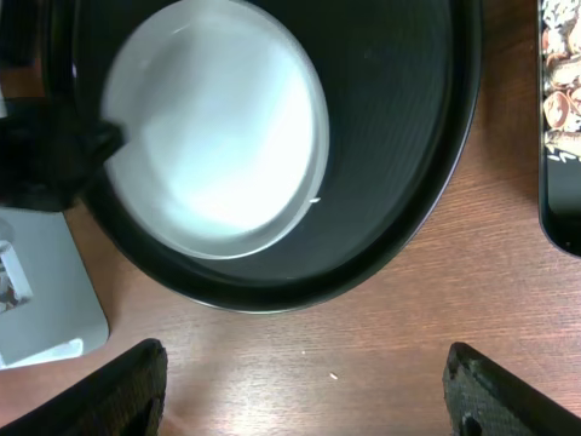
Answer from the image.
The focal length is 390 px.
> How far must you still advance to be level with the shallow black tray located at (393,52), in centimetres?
About 20 centimetres
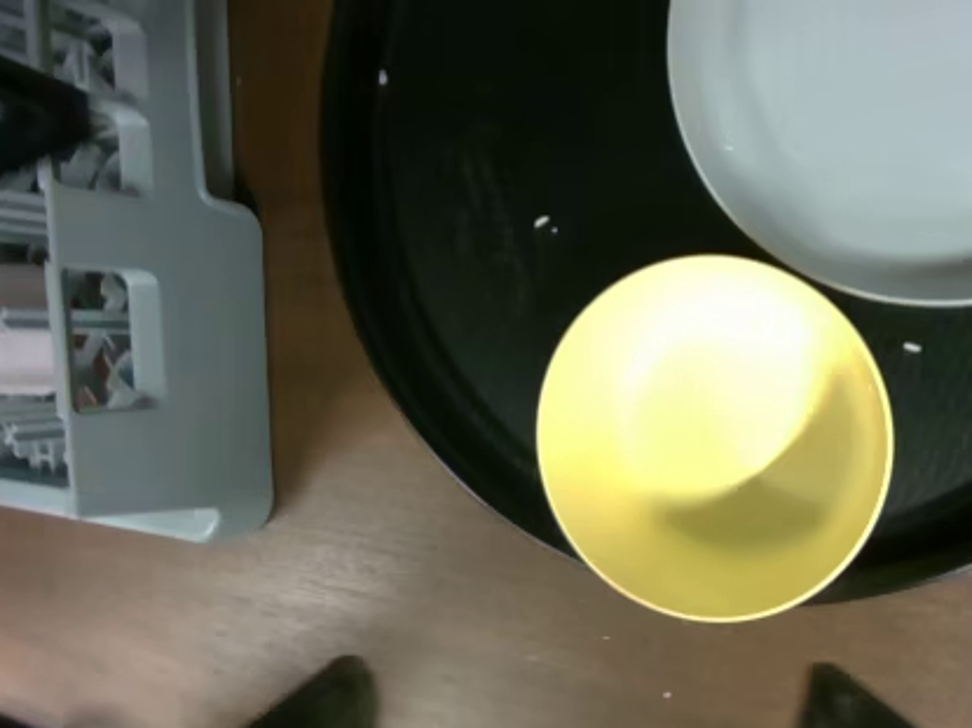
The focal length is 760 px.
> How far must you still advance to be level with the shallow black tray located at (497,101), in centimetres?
About 28 centimetres
